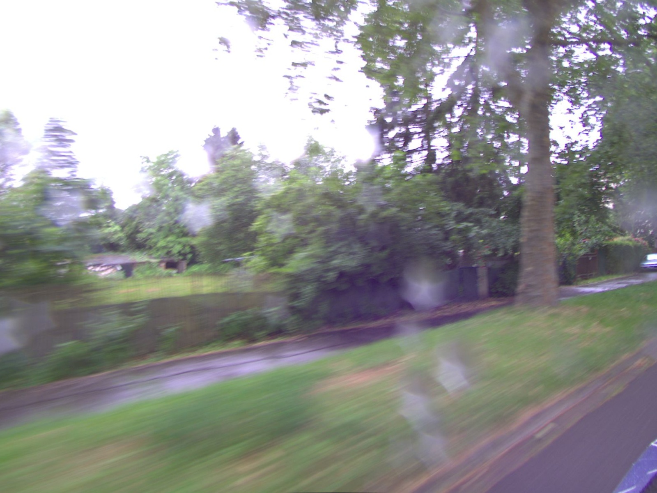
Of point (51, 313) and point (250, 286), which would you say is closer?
point (51, 313)

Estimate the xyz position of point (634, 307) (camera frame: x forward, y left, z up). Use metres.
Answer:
(8.21, -6.25, -1.19)

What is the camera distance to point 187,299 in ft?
34.2

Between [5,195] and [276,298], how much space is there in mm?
6712

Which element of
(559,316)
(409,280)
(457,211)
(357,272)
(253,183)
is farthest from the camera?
(253,183)

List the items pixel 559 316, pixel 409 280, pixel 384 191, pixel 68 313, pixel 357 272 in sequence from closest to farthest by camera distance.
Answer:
pixel 559 316, pixel 68 313, pixel 357 272, pixel 409 280, pixel 384 191

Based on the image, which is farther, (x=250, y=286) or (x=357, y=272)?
(x=357, y=272)

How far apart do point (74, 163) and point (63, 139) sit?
588 mm

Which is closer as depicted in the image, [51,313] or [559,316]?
[559,316]

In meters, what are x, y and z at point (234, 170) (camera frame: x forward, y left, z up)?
(22.63, 5.17, 4.06)

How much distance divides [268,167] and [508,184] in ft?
46.9

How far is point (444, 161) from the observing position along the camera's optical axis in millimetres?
25103

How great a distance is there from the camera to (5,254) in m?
9.01

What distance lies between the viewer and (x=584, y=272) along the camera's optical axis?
26.8m

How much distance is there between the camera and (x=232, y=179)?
22.0 metres

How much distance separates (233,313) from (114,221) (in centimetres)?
4619

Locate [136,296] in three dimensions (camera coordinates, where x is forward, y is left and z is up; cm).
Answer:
(983, 459, -115)

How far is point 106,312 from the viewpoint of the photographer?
917cm

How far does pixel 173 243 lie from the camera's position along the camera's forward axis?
155ft

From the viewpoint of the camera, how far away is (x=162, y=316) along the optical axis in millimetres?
10082

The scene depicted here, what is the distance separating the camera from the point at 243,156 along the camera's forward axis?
22.1m

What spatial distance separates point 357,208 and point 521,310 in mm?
7535

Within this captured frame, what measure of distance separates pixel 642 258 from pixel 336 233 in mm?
32626
